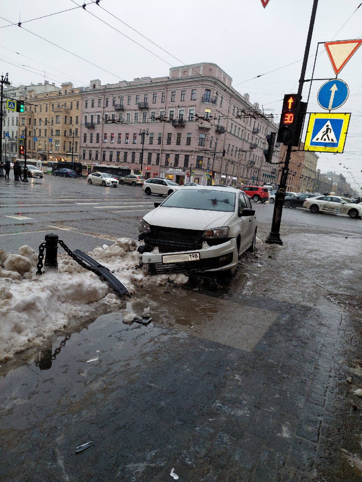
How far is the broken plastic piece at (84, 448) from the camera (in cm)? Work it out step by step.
Opposite edges: (75, 451), (92, 442)
Physical span ≈ 12.0 cm
Span in pixels = sqrt((92 - 75)^2 + (451 - 442)^2) = 19 px
Focal length ≈ 310 px
Distance = focal length * physical span / span in pixels = 310 * 12.0 / 19 = 195.8 cm
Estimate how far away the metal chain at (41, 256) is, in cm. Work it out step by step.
Opposite edges: (42, 242), (38, 275)
Physical span ≈ 41.2 cm
Span in pixels = sqrt((42 - 38)^2 + (275 - 242)^2) = 33 px
Distance = focal length * physical span / span in pixels = 310 * 41.2 / 33 = 387.0 cm
